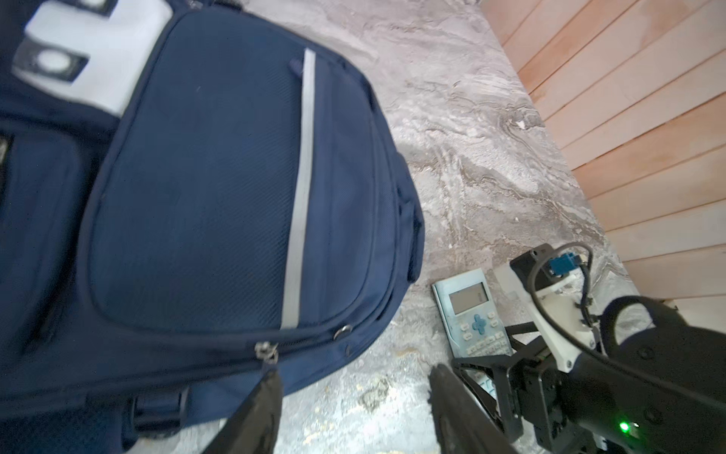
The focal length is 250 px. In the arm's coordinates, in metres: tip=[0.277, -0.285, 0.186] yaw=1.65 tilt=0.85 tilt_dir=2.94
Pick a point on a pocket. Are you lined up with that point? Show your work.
Pocket: pixel (59, 175)
Where the gripper would land if it went straight down: (309, 354)
Error right in the picture ≈ -0.144 m
Error up in the picture ≈ 0.089 m
Picture right, in the arm's axes = (cos(yaw), sin(yaw)) = (cos(1.65), sin(1.65)) = (-0.079, 0.997)
Picture up, in the arm's axes = (-sin(yaw), cos(yaw)) = (-0.997, -0.079)
Move = error right · picture right + error up · picture up = -0.144 · (-0.079, 0.997) + 0.089 · (-0.997, -0.079) = (-0.077, -0.151) m
New position = tip + move = (0.277, -0.285) + (-0.077, -0.151) = (0.200, -0.436) m
Length of the move = √((-0.077)² + (-0.151)²) = 0.169 m
Lined up (within 0.02 m)? 0.169 ≥ 0.02, so no
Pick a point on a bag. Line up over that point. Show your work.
Bag: pixel (233, 257)
Where the gripper would land if it went straight down: (309, 354)
Error right in the picture ≈ -0.056 m
Error up in the picture ≈ 0.054 m
Picture right, in the arm's axes = (cos(yaw), sin(yaw)) = (cos(1.65), sin(1.65)) = (-0.079, 0.997)
Picture up, in the arm's axes = (-sin(yaw), cos(yaw)) = (-0.997, -0.079)
Move = error right · picture right + error up · picture up = -0.056 · (-0.079, 0.997) + 0.054 · (-0.997, -0.079) = (-0.049, -0.060) m
New position = tip + move = (0.277, -0.285) + (-0.049, -0.060) = (0.228, -0.345) m
Length of the move = √((-0.049)² + (-0.060)²) = 0.077 m
Lined up to begin with (within 0.02 m)? 0.077 ≥ 0.02, so no
